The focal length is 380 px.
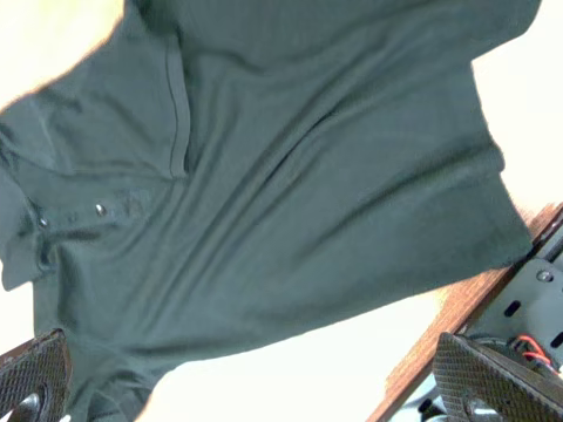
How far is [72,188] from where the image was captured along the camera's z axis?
0.417m

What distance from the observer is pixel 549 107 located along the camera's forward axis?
0.315m

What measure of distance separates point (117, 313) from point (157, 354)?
0.211 feet

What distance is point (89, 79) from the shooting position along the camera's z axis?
399 mm

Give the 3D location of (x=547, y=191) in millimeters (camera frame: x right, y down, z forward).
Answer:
(217, -16, 322)

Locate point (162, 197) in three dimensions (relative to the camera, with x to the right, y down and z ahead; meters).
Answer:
(-0.125, -0.014, 0.393)

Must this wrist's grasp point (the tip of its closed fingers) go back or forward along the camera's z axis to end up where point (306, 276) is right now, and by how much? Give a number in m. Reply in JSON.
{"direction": "forward", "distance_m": 0.274}

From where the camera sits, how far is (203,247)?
0.389 m

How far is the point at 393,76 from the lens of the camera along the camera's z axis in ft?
1.104

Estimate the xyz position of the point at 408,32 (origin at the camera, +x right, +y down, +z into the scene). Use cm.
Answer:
(10.9, -15.3, 33.0)

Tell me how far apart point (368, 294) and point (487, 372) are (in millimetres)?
286

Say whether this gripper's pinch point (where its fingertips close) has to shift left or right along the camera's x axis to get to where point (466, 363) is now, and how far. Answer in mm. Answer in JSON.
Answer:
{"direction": "right", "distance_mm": 46}

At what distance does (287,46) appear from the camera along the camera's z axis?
353mm

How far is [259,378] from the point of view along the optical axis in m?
0.392

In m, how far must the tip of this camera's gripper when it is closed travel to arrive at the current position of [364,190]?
0.274

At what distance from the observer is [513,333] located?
311 millimetres

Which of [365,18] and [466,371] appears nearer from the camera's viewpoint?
[466,371]

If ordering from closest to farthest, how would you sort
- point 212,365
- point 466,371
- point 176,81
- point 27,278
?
point 466,371 → point 176,81 → point 212,365 → point 27,278

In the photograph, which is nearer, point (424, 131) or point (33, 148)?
point (424, 131)

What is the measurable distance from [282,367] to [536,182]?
0.284m

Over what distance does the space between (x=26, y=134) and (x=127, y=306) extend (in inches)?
9.16

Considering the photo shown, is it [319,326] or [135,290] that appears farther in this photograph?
[135,290]

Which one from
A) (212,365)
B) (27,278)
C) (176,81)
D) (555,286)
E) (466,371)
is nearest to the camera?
(466,371)

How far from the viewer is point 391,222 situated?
348 mm

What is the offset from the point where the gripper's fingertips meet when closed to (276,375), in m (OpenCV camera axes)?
(0.000, 0.133, 0.293)

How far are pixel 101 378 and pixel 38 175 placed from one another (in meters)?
0.249

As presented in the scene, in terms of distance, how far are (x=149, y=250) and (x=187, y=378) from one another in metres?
0.146
